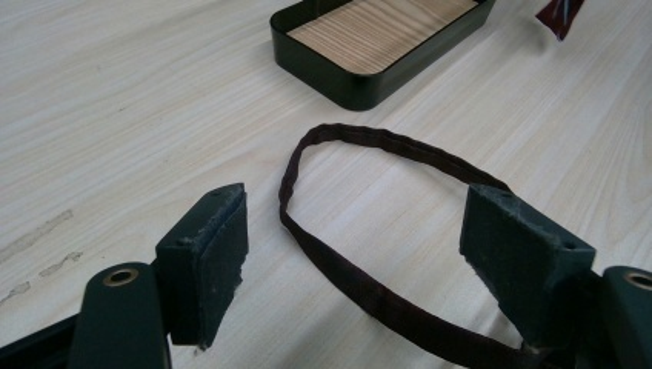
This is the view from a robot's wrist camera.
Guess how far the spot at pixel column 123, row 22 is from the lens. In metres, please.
Roughly 0.277 metres from the viewpoint.

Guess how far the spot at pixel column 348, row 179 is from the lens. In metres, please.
Roughly 0.198 metres from the viewpoint.

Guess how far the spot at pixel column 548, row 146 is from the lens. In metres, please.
Roughly 0.223 metres from the viewpoint.

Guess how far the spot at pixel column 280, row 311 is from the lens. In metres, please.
Roughly 0.152 metres from the viewpoint.

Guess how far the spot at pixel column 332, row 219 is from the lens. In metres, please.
Roughly 0.182 metres from the viewpoint.

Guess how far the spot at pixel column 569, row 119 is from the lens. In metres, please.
Roughly 0.241 metres from the viewpoint.

